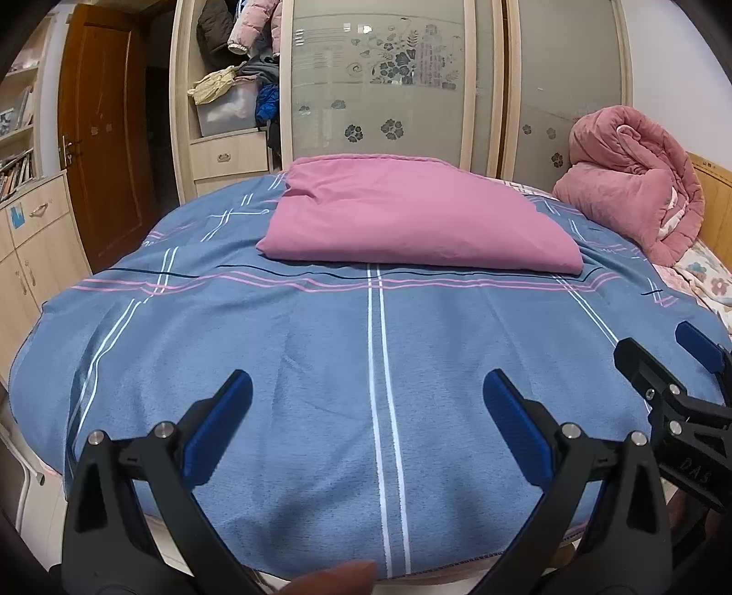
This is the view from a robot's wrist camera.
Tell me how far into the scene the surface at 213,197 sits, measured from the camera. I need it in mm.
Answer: About 669 millimetres.
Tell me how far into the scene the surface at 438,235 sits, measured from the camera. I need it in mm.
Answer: About 378 millimetres.
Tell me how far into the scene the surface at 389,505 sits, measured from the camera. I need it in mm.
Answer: About 137 millimetres.
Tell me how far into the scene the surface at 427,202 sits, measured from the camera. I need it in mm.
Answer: About 411 millimetres.
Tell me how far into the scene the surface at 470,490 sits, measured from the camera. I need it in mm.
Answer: About 143 millimetres.
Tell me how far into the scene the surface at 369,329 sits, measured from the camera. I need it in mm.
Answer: About 275 millimetres.
